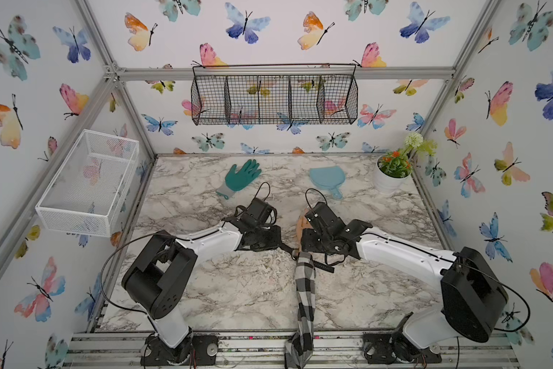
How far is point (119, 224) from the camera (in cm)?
103.8
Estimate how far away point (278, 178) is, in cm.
115.3
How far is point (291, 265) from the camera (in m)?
0.907
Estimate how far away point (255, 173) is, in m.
1.162
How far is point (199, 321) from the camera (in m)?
0.811
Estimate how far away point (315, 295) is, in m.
0.820
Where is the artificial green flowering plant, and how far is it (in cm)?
(390, 163), 97.4 cm
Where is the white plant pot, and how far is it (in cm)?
(393, 174), 103.1 cm
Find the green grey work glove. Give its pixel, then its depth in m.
(235, 181), 1.135 m
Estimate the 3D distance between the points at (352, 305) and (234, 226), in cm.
46.3
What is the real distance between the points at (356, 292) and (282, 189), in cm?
46.3
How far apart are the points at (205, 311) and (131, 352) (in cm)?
22.1
